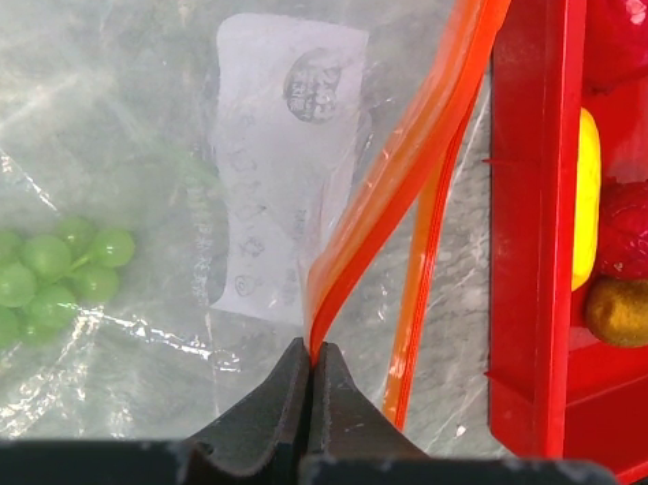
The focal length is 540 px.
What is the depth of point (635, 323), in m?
0.370
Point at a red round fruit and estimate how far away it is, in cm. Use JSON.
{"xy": [647, 230], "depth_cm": 33.3}
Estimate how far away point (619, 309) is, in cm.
37.2
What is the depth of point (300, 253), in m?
0.304
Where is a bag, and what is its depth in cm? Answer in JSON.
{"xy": [246, 118], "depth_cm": 27.3}
